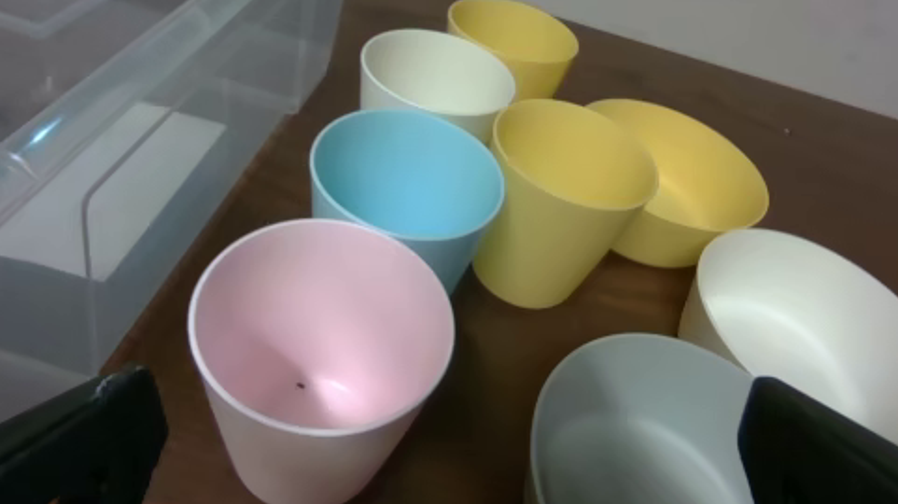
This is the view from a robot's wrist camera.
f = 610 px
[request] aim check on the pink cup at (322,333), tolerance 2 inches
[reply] nope
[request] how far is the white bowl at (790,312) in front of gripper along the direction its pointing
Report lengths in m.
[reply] 0.207 metres from the fingertips.
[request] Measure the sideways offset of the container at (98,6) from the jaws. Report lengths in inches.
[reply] That's 9.4 inches to the left.
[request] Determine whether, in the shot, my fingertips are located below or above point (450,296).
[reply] The fingertips appear below point (450,296) in the shot.
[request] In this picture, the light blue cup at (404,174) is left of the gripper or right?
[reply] Going by the photo, left.
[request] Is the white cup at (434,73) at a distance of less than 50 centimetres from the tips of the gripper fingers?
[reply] yep
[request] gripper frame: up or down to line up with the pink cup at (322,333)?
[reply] To aim directly at the pink cup at (322,333), the end effector must shift, in its own frame, down.
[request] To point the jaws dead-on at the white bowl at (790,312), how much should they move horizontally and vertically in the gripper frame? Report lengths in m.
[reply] The alignment correction needed for the white bowl at (790,312) in the gripper's own frame is 0.191 metres to the right and 0.123 metres down.
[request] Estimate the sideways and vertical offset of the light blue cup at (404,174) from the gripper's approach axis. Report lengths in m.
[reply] Go 0.019 metres to the left and 0.032 metres down.
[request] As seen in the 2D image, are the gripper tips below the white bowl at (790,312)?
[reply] Yep.
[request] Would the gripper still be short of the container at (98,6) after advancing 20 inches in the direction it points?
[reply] nope
